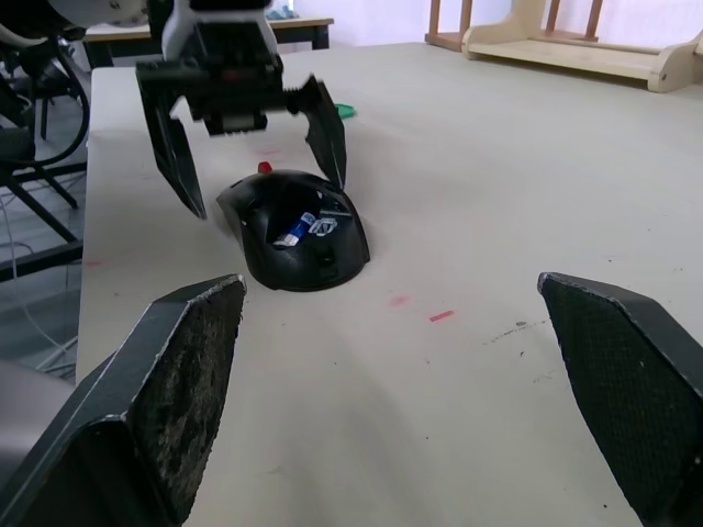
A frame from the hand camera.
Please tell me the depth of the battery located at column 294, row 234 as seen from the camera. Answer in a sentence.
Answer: The distance from the camera to the battery located at column 294, row 234 is 20.4 cm.
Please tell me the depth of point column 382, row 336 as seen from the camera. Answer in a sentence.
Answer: The distance from the camera to point column 382, row 336 is 17.6 cm.
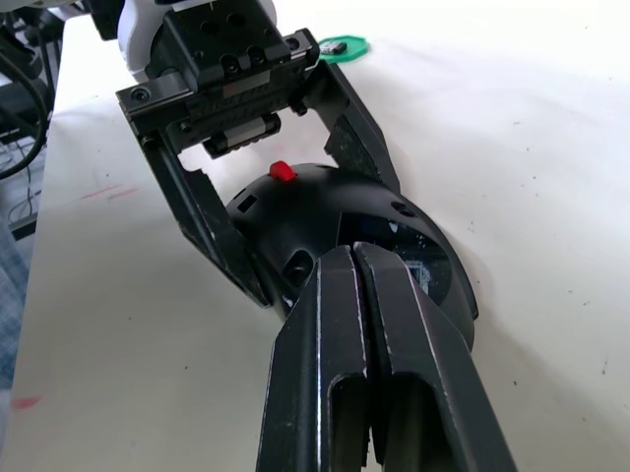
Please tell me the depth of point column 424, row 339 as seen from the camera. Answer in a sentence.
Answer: The distance from the camera to point column 424, row 339 is 6.1 cm.
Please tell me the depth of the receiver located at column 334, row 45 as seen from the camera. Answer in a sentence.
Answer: The distance from the camera to the receiver located at column 334, row 45 is 32.0 cm.
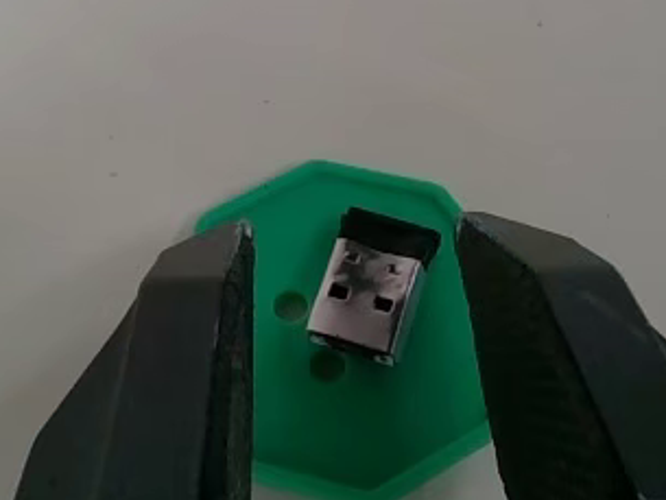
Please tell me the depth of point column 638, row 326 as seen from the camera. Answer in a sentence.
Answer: The distance from the camera to point column 638, row 326 is 7.3 cm.
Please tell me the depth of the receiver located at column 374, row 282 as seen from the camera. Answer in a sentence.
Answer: The distance from the camera to the receiver located at column 374, row 282 is 11.9 cm.
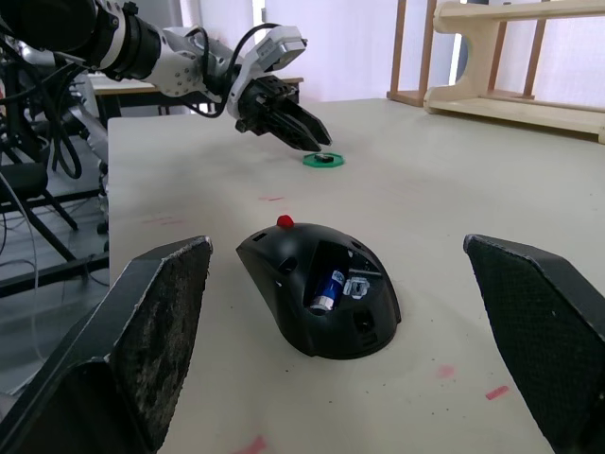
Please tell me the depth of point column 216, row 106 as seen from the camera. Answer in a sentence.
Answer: The distance from the camera to point column 216, row 106 is 46.5 cm.
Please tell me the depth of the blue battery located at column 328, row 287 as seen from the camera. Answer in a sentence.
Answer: The distance from the camera to the blue battery located at column 328, row 287 is 17.7 cm.
